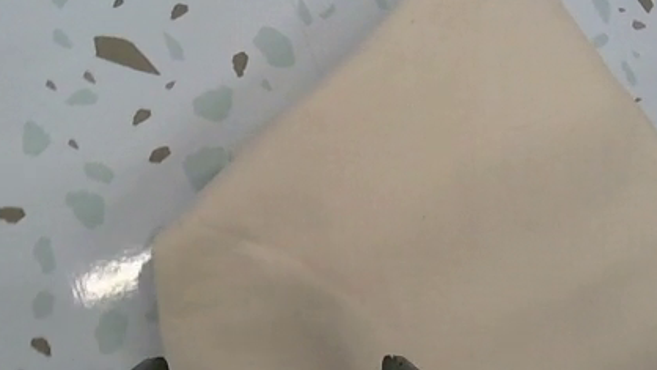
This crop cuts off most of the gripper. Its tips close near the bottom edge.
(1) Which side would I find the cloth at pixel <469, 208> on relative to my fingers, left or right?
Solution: To grasp the cloth at pixel <469, 208>, the jaws have to slide right.
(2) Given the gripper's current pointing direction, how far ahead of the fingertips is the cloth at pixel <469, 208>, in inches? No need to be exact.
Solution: Along where the gripper points, the separation between its tips and the cloth at pixel <469, 208> is 4 in.
